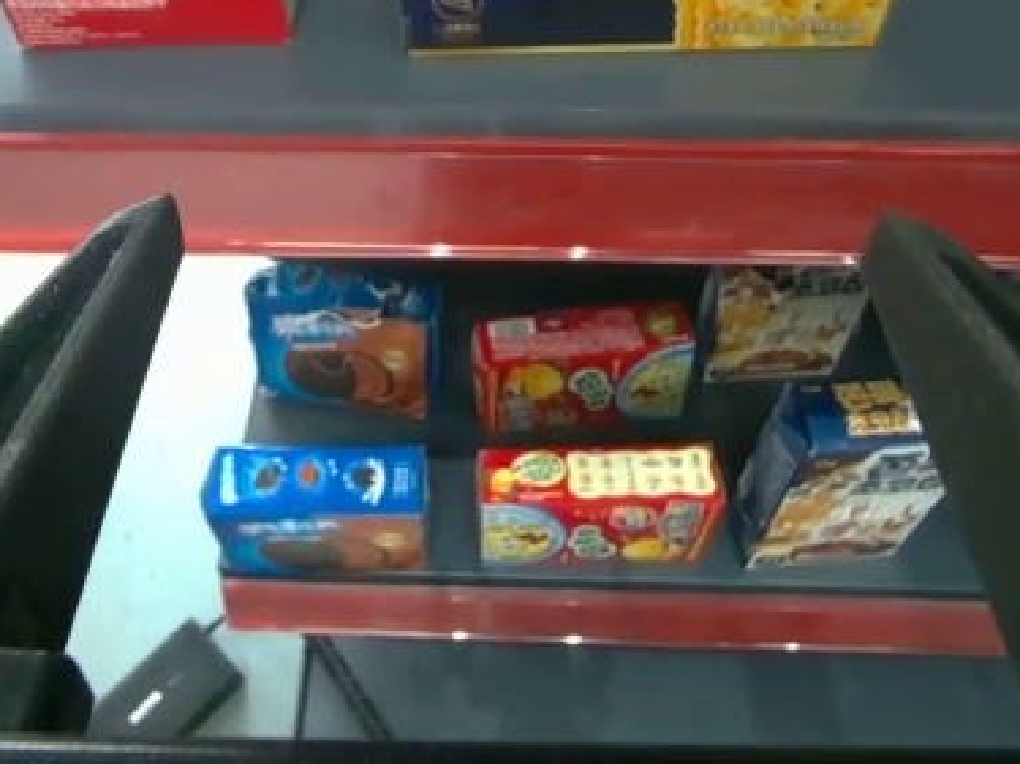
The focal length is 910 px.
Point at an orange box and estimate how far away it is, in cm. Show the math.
Pixel: (580, 504)
Opposite edges: (481, 508), (725, 502)
Size in the image = √((725 − 481)² + (508 − 502)²) = 244 px
Physical size ≈ 14.8 cm
Depth = focal length × physical size ÷ size in the image = 910 × 14.8 ÷ 244 = 55.2 cm
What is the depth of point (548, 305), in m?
0.641
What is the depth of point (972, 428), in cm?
10.2
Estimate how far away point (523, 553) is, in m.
0.586
